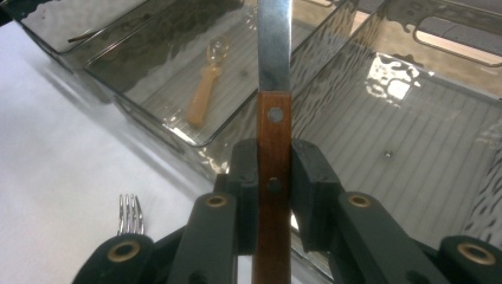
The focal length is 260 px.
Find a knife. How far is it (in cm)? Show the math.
Location: (270, 260)
Endpoints: (257, 142), (290, 142)
Apparent span = 290 - 257 = 33 px
True span ≈ 1.1 cm
Distance from the camera = focal length · true span / apparent span = 260 · 1.1 / 33 = 8.7 cm
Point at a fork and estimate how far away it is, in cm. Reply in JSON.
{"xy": [132, 226], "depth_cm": 22.7}
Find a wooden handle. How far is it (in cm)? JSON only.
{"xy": [198, 108], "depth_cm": 27.7}
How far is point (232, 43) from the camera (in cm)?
34.5
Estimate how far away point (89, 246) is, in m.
0.220
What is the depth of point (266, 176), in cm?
8.6
